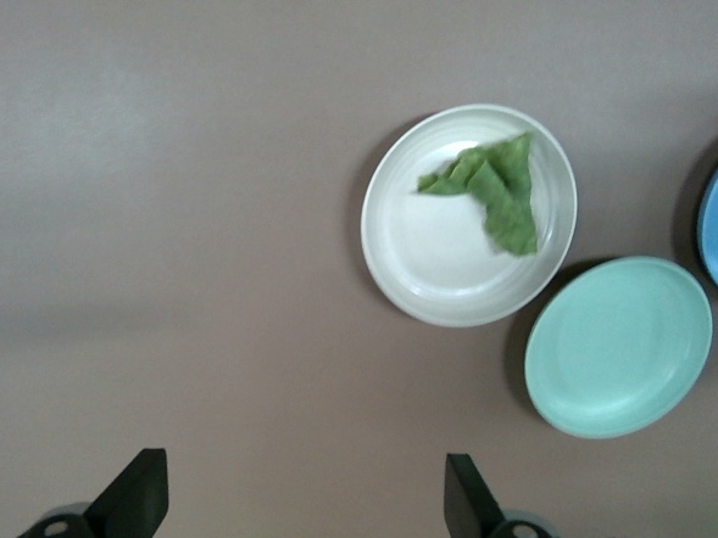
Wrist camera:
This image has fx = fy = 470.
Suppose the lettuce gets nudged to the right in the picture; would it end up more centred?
no
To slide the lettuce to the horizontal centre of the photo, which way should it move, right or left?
left
